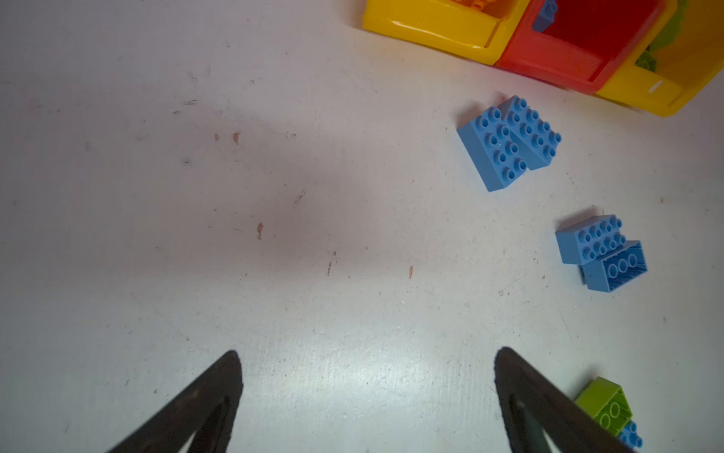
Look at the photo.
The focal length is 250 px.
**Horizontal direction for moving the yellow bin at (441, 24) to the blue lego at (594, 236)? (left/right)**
Right

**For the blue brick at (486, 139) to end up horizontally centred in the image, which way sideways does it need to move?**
Left

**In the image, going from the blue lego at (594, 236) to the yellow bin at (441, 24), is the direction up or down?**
Up

